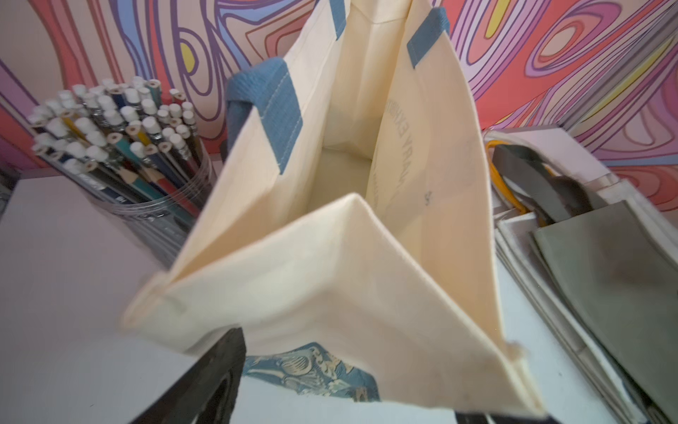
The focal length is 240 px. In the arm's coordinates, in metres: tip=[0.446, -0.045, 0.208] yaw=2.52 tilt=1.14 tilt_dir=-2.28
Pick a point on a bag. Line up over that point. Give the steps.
Bag: pixel (337, 257)
Where the gripper would land: (310, 376)
Error right in the picture ≈ -0.008 m (measured in the arm's xy plane; from this camera angle, the point appears right of the landing spot)
Error up in the picture ≈ 0.019 m
Picture right, in the arm's axes = (cos(yaw), sin(yaw)) = (cos(2.52), sin(2.52)) = (-0.813, 0.582)
Picture up, in the arm's axes = (-sin(yaw), cos(yaw)) = (-0.582, -0.813)
Move = error right × picture right + error up × picture up = -0.008 × (-0.813, 0.582) + 0.019 × (-0.582, -0.813) = (-0.005, -0.020) m
Target = tip + move = (0.446, -0.045) + (-0.005, -0.020) = (0.441, -0.065) m
Distance to move = √((-0.005)² + (-0.020)²) = 0.021 m
Already lined up (within 0.02 m)? 0.021 ≥ 0.02, so no
